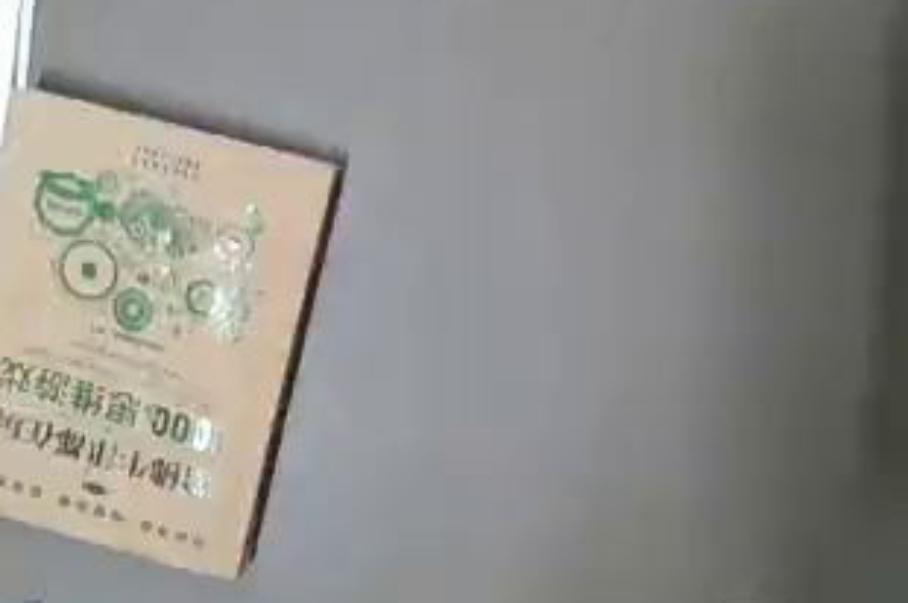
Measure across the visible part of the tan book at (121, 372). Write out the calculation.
True span ≈ 23.1 cm
Edges: (84, 536), (177, 128)
Span in the image = √((177 − 84)² + (536 − 128)²) = 418 px
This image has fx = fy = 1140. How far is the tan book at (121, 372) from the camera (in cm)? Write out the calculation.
Depth = focal length × true span ÷ span in the image = 1140 × 23.1 ÷ 418 = 63.0 cm
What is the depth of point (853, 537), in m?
0.595
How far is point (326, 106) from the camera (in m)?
0.584
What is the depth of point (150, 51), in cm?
58.7
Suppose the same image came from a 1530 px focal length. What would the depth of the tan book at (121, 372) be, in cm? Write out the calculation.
Depth = focal length × true span ÷ span in the image = 1530 × 23.1 ÷ 418 = 84.6 cm
